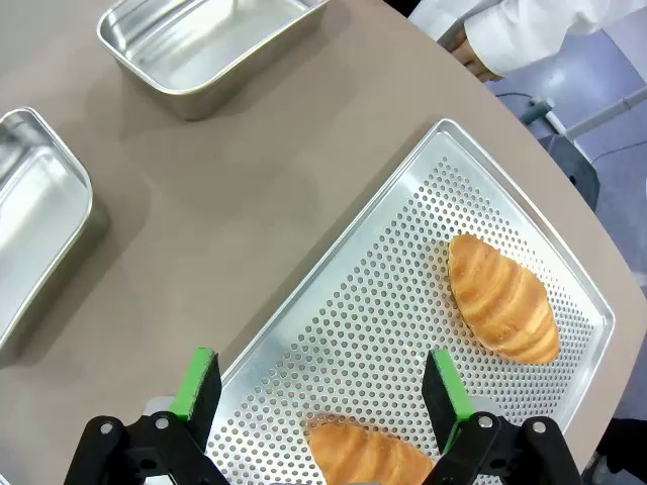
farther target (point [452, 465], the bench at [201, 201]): The bench at [201, 201]
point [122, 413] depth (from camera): 223 millimetres
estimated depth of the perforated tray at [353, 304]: 269 millimetres
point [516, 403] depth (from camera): 286 millimetres
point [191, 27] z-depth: 276 millimetres
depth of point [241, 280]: 257 millimetres
